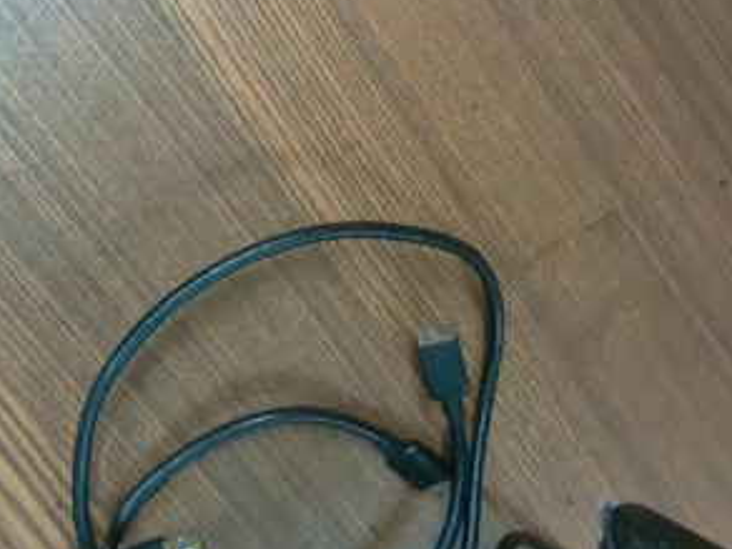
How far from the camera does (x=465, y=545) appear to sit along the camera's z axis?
0.320 metres

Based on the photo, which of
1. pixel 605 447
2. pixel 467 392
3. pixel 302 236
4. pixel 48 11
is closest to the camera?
pixel 48 11

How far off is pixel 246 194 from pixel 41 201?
7.1cm

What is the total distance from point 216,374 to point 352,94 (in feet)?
0.364

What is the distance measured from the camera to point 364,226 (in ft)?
0.973

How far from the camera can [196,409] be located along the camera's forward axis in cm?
28.3

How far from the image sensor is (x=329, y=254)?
295mm

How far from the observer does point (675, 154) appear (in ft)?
1.105

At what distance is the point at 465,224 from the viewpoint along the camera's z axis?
1.020 feet

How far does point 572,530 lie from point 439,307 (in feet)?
0.345

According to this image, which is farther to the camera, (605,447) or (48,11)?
(605,447)

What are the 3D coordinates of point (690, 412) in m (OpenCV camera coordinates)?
(0.125, 0.054, 0.349)

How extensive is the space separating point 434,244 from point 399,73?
0.207 feet

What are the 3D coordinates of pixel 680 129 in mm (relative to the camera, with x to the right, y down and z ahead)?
(118, -56, 337)

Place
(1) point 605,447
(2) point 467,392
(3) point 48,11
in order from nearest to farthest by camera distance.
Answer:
1. (3) point 48,11
2. (2) point 467,392
3. (1) point 605,447

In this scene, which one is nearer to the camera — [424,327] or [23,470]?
[23,470]

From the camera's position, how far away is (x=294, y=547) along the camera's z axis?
300mm

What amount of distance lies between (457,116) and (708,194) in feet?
0.356

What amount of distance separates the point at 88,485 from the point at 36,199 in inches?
3.97

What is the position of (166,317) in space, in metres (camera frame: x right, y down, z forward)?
(-0.070, 0.015, 0.277)

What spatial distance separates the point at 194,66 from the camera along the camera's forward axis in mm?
273

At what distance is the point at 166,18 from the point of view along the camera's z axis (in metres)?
0.269
